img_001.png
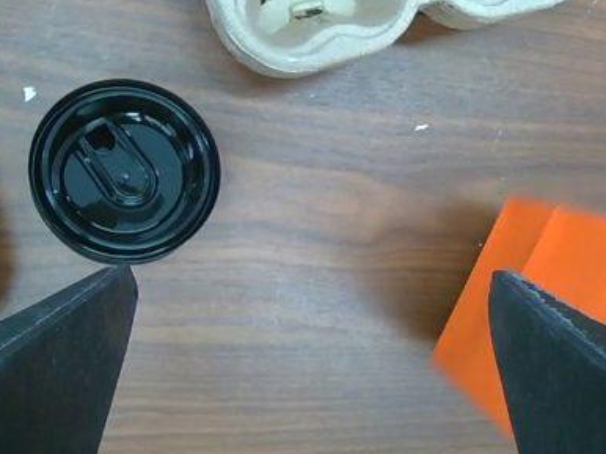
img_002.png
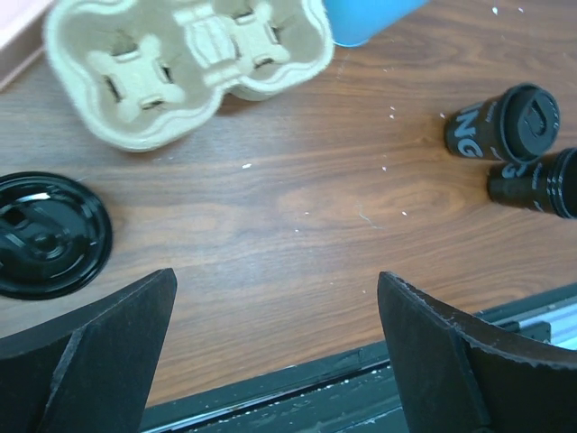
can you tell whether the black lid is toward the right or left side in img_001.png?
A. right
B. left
B
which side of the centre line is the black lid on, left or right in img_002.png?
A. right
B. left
A
